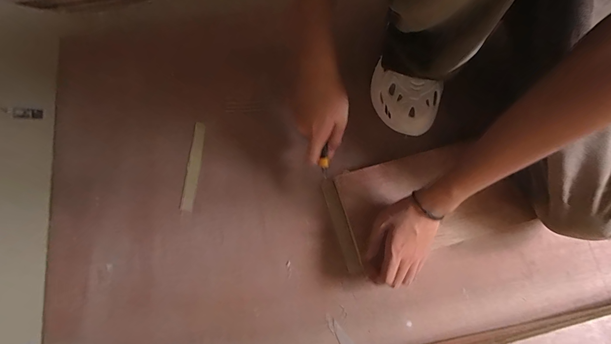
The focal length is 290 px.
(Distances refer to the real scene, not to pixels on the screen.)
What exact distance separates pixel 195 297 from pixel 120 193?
0.678 ft

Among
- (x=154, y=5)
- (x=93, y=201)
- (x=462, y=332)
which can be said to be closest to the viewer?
(x=462, y=332)

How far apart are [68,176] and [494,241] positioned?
687 mm

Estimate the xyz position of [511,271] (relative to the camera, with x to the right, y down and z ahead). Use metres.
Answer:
(0.316, 0.152, 0.450)

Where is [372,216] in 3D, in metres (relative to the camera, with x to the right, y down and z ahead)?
(0.106, 0.071, 0.466)

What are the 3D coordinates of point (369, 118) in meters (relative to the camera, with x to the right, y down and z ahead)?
(0.121, -0.100, 0.554)

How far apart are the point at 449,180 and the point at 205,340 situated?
40.7cm

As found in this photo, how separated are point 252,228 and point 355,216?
16.5 centimetres

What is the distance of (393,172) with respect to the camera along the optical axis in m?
0.474

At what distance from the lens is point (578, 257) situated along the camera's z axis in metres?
0.455

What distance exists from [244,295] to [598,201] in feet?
1.575

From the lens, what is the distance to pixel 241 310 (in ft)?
1.449

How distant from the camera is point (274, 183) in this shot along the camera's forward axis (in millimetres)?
489

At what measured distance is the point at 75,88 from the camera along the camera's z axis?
0.532 metres

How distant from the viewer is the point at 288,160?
496 mm

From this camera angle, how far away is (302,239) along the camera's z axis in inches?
18.49

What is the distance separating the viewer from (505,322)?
1.429 ft

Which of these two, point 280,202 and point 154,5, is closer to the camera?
point 280,202

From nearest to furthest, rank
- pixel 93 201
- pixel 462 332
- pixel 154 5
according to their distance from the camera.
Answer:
pixel 462 332 → pixel 93 201 → pixel 154 5

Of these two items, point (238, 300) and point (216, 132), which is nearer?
point (238, 300)

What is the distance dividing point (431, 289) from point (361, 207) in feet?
0.534

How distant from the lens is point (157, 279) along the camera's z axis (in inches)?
17.88

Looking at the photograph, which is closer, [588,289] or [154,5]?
[588,289]
